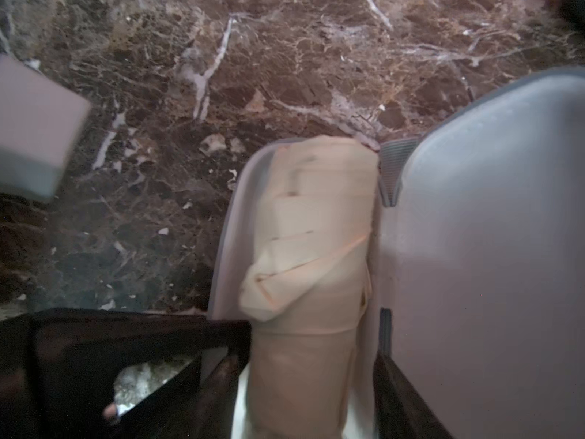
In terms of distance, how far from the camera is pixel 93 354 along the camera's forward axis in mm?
68

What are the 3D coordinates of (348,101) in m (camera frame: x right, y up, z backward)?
(0.036, 0.069, -0.156)

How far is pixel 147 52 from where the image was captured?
17.7 cm

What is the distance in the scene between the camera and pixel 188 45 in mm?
174

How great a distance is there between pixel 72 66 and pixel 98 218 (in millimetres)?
105

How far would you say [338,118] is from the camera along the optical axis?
0.508 feet

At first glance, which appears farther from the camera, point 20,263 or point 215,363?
point 20,263

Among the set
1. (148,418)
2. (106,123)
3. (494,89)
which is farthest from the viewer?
(106,123)

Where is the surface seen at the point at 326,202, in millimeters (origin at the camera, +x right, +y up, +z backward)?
(13, 6, -94)

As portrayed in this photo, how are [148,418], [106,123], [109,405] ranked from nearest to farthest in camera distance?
[109,405]
[148,418]
[106,123]

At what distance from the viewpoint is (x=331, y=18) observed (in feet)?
0.547

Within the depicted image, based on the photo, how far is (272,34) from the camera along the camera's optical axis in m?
0.169

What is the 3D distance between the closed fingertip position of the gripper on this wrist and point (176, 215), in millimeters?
116

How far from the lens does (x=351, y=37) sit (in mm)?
163

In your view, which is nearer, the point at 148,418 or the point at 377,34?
the point at 148,418

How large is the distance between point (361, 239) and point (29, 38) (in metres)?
0.266

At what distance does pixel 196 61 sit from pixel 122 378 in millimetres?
188

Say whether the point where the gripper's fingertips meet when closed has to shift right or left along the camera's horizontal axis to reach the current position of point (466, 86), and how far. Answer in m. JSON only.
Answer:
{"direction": "right", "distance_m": 0.099}

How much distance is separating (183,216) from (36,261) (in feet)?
0.314

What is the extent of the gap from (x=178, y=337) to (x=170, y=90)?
149 millimetres

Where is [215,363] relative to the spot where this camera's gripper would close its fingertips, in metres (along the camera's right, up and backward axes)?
(-0.045, -0.009, -0.022)

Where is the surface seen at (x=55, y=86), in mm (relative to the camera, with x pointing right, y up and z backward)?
(-70, 37, -78)

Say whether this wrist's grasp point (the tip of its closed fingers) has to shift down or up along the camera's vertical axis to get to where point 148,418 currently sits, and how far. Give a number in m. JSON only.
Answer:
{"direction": "down", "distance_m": 0.022}

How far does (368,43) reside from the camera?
0.161 meters

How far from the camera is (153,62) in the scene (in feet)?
0.574

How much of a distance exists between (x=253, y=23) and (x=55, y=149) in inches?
5.86
